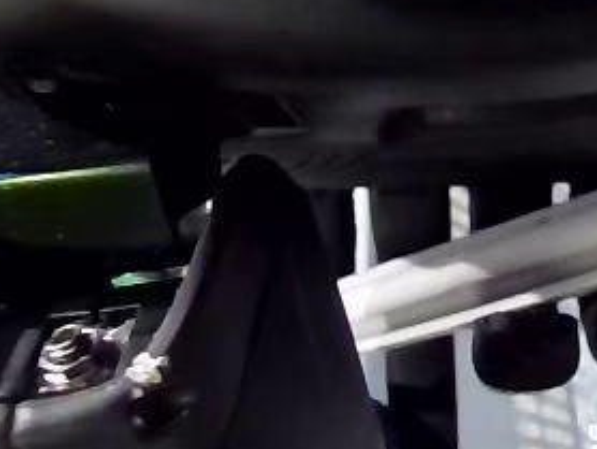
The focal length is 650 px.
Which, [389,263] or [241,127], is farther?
[389,263]

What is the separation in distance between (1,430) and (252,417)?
0.018 metres

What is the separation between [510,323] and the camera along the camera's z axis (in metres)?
0.120

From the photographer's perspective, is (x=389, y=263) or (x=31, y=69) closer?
(x=31, y=69)

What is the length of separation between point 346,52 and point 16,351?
0.127ft

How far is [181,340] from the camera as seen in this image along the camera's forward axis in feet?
0.167

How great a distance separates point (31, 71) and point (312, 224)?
1.11 inches

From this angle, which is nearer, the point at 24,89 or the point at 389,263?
the point at 24,89

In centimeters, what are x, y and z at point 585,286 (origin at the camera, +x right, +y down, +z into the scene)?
(4.5, 1.0, 9.6)

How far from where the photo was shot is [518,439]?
0.276 metres

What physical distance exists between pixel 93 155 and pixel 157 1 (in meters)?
0.014

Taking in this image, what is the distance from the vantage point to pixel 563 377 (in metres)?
0.121

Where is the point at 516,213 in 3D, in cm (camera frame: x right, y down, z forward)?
(3.5, -0.2, 10.0)

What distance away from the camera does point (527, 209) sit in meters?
0.099

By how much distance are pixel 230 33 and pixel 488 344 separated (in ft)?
0.298

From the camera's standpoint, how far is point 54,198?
0.194 feet

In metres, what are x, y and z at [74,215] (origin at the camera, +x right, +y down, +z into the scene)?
(-0.019, -0.001, 0.060)

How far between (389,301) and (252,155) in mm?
46

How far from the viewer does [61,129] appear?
0.196 feet

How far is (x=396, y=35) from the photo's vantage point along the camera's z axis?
5.3cm

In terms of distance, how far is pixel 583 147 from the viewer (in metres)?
0.070
